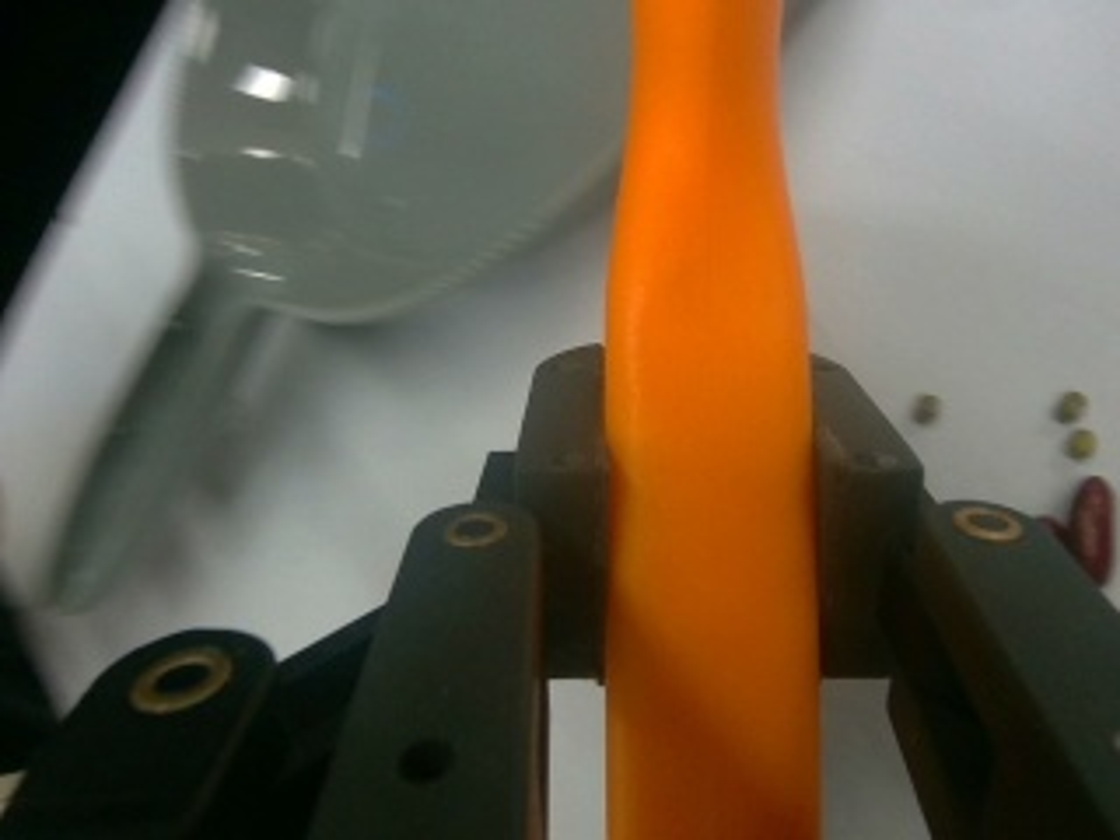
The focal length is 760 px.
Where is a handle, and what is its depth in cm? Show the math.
Location: (152, 446)
Opposite edges: (109, 426), (188, 471)
Span in pixels = √((188 - 109)² + (471 - 426)²) = 91 px
Actual span ≈ 2.3 cm
Depth = focal length × actual span / span in pixels = 760 × 2.3 / 91 = 19.2 cm
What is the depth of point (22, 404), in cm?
29.5
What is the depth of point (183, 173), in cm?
20.1
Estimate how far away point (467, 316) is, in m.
0.193
